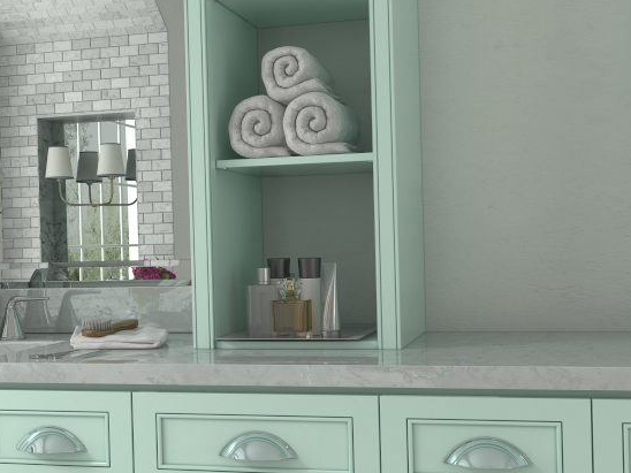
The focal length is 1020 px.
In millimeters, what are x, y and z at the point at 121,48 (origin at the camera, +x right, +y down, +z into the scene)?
(-562, -543, 2943)

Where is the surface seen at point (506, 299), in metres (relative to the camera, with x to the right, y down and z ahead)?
(0.50, 0.17, 2.70)

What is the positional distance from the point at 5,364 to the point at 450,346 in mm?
1005

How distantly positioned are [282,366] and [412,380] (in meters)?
0.27

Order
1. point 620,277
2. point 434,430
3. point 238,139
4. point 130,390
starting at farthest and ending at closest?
point 620,277 > point 238,139 > point 130,390 > point 434,430

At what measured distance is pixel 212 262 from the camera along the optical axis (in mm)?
2428

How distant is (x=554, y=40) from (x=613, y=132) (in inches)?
11.1

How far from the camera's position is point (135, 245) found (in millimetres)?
2934

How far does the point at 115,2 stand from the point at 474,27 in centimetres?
103

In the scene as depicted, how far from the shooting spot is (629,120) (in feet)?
8.61

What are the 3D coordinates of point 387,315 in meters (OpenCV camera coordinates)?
(0.16, 0.18, 2.32)

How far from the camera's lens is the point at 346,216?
279cm

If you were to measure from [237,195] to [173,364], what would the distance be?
635 mm

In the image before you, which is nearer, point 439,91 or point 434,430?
point 434,430

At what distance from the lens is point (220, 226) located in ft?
8.19

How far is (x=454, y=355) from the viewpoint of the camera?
2187mm

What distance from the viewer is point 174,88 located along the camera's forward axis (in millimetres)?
2907

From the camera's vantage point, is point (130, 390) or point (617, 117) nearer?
point (130, 390)

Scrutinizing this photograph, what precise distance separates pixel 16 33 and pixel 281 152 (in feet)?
3.54

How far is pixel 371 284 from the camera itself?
9.11ft

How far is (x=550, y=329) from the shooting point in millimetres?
2669

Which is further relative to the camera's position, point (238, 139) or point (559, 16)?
point (559, 16)

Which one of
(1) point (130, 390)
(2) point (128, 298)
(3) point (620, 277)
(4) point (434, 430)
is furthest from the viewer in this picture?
(2) point (128, 298)
